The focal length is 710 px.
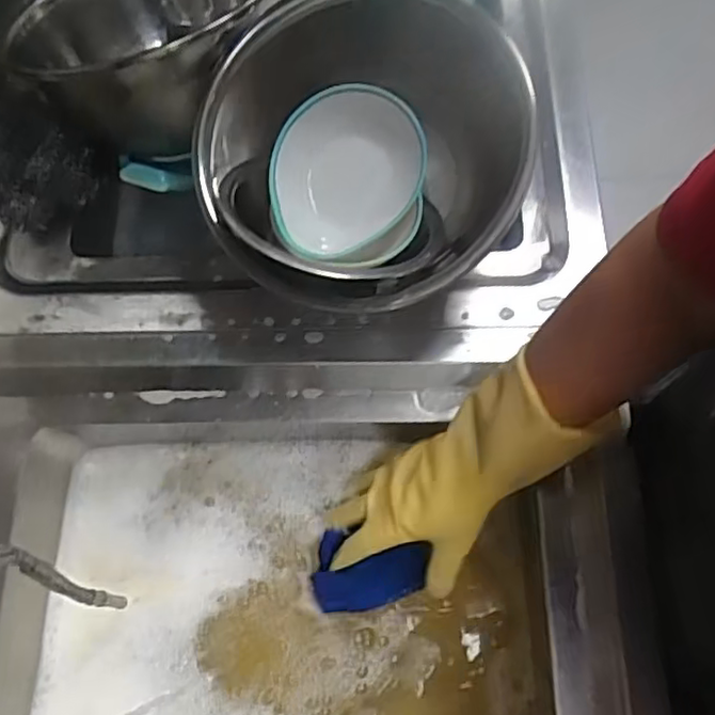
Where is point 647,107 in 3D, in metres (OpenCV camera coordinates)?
(0.406, -0.350, 0.990)

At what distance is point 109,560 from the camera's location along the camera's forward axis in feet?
2.11

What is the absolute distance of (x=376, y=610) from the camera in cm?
63.0

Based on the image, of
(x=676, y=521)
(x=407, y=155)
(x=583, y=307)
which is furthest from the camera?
(x=676, y=521)

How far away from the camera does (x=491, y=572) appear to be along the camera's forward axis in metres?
0.64

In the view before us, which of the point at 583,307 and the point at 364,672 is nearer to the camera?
the point at 583,307

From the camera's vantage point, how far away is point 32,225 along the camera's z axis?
62.7cm

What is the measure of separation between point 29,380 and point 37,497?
3.85 inches

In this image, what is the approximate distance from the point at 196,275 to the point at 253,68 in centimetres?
18.3

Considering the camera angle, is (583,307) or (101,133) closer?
(583,307)

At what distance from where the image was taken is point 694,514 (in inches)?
25.06

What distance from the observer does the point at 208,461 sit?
0.67 meters

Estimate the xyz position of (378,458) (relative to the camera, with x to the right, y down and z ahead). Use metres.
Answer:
(0.019, 0.093, 0.655)

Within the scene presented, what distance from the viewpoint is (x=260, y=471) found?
0.66m

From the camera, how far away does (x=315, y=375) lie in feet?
1.94

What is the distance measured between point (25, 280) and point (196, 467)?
0.748ft

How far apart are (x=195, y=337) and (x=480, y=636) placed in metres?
0.36

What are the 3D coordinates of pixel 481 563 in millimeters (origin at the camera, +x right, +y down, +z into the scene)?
(111, 185, 640)

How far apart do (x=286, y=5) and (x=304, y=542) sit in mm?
451

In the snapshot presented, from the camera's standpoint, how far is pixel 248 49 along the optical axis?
57.1 centimetres

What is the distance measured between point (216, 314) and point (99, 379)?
109 mm

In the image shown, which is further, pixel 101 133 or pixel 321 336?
pixel 101 133

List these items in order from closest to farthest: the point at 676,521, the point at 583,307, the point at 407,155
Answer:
the point at 583,307 → the point at 407,155 → the point at 676,521
